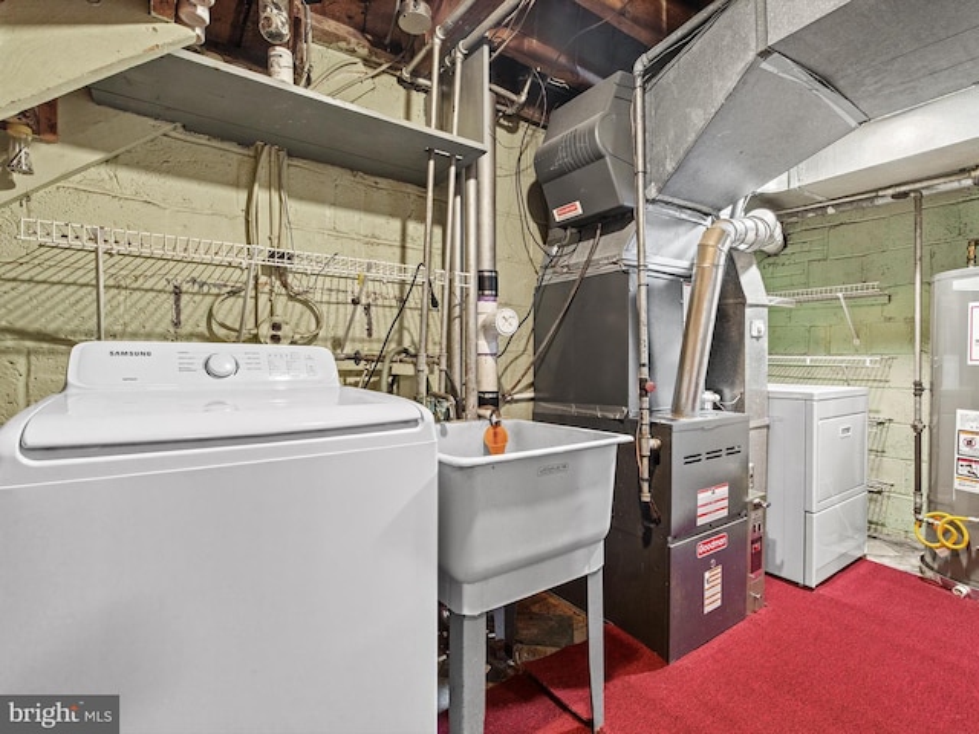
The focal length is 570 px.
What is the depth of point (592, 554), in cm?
134.3
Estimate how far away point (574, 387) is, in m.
1.931
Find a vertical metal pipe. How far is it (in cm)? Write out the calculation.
Location: (641, 282)
Edge pixels: (638, 61), (647, 505)
Size in the image = √((647 - 638)² + (505 - 61)²) = 444 px
Actual size ≈ 133.4 cm
Distance = focal length × actual size / size in the image = 570 × 133.4 / 444 = 171.3 cm
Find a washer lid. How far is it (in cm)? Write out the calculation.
Location: (210, 415)
Edge pixels: (26, 424), (421, 409)
Size in the image = √((421 - 26)² + (424 - 409)²) = 395 px
Actual size ≈ 66.4 cm
Distance = focal length × actual size / size in the image = 570 × 66.4 / 395 = 95.8 cm
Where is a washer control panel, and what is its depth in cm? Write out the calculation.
Location: (196, 366)
Edge pixels: (71, 366), (334, 366)
Size in the image = 334 - 71 = 263 px
Actual size ≈ 57.4 cm
Distance = focal length × actual size / size in the image = 570 × 57.4 / 263 = 124.4 cm
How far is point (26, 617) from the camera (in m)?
0.806
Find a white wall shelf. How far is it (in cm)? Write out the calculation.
Location: (211, 253)
Edge pixels: (22, 231), (465, 280)
Size in the image = √((465 - 22)² + (280 - 231)²) = 446 px
Actual size ≈ 115.1 cm
Distance = focal length × actual size / size in the image = 570 × 115.1 / 446 = 147.1 cm
